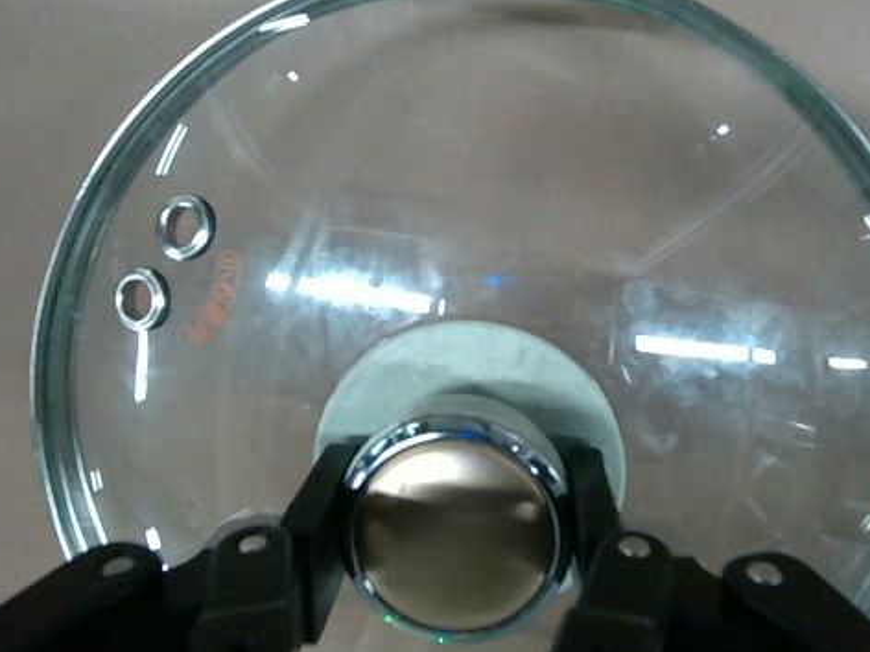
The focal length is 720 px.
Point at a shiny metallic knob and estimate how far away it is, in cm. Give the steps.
Pixel: (454, 525)
Edges: (352, 518), (557, 518)
Apparent size = 557 - 352 = 205 px
Actual size ≈ 3.9 cm
Distance = focal length × actual size / apparent size = 720 × 3.9 / 205 = 13.7 cm
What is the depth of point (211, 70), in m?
0.186
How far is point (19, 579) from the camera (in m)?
0.308
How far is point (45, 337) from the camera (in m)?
0.188
